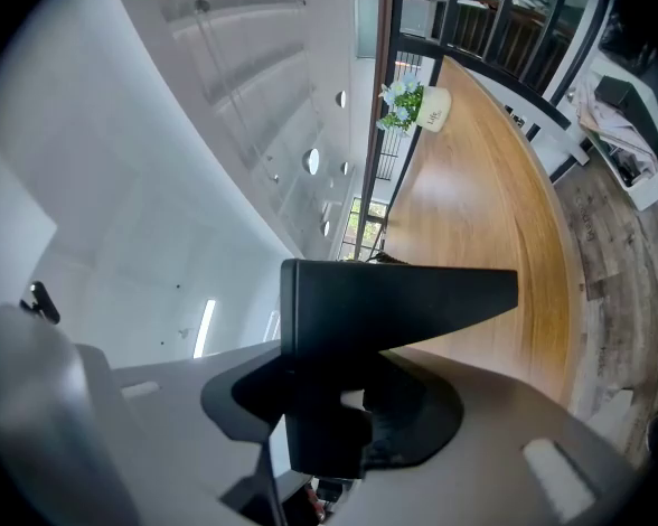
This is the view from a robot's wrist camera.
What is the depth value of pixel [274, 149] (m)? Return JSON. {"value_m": 3.24}
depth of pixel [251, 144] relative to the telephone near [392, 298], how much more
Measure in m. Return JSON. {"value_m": 2.53}
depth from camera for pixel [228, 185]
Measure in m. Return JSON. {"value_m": 1.46}
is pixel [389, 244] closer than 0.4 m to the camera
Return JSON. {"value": false}
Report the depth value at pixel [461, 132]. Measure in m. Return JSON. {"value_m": 0.24}
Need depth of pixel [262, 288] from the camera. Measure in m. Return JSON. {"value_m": 3.52}
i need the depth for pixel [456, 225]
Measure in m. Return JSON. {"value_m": 0.27}
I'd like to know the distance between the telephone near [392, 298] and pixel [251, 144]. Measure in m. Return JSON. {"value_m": 3.68}
